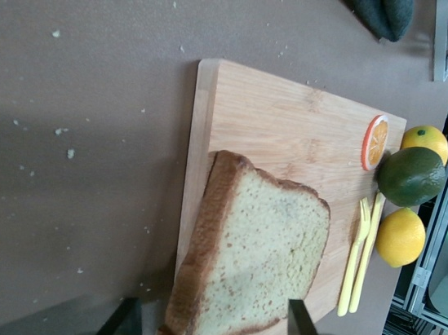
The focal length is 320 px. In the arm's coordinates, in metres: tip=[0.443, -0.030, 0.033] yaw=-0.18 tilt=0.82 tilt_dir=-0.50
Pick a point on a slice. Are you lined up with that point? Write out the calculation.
Slice: pixel (376, 136)
Where the gripper would land if lowered vertically: (203, 302)
Gap right in the image ≈ 0.243 m
Gap up in the image ≈ 0.060 m
Image right, in the arm's axes = (cos(yaw), sin(yaw)) = (cos(-0.18), sin(-0.18)) = (0.984, -0.179)
Image up, in the arm's axes = (-sin(yaw), cos(yaw)) = (0.179, 0.984)
Move = gap right · image right + gap up · image up = 0.243 · (0.984, -0.179) + 0.060 · (0.179, 0.984) = (0.250, 0.016) m
New position = tip + move = (0.443, -0.030) + (0.250, 0.016) = (0.693, -0.014) m
Length of the move = √(0.250² + 0.016²) = 0.251 m
Lined up (within 0.02 m)? 0.251 ≥ 0.02, so no
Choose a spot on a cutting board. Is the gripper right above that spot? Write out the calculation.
Cutting board: pixel (299, 132)
Where the gripper would land if lowered vertically: (203, 302)
Gap right in the image ≈ 0.108 m
Gap up in the image ≈ 0.079 m
Image right, in the arm's axes = (cos(yaw), sin(yaw)) = (cos(-0.18), sin(-0.18)) = (0.984, -0.179)
Image up, in the arm's axes = (-sin(yaw), cos(yaw)) = (0.179, 0.984)
Move = gap right · image right + gap up · image up = 0.108 · (0.984, -0.179) + 0.079 · (0.179, 0.984) = (0.120, 0.058) m
New position = tip + move = (0.443, -0.030) + (0.120, 0.058) = (0.563, 0.028) m
Length of the move = √(0.120² + 0.058²) = 0.133 m
Lined up (within 0.02 m)? 0.133 ≥ 0.02, so no
